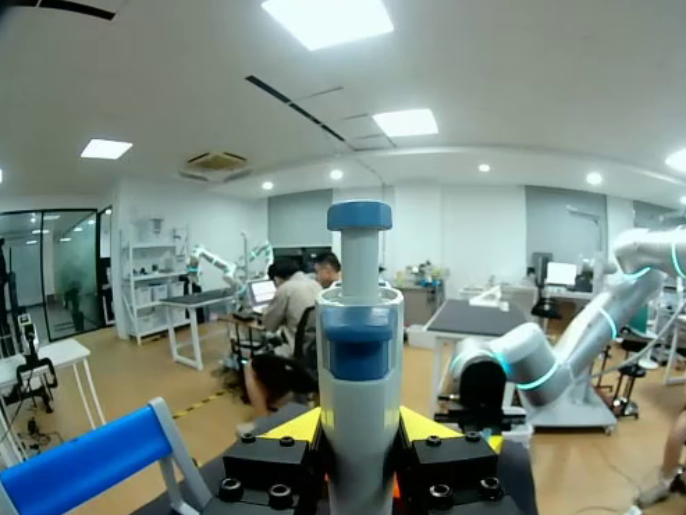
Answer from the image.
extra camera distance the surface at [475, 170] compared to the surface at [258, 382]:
2.4 meters.
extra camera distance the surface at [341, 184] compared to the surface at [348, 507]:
5.4 meters.
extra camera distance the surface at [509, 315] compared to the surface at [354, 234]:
1.9 meters.
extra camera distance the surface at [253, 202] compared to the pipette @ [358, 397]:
6.0 meters.
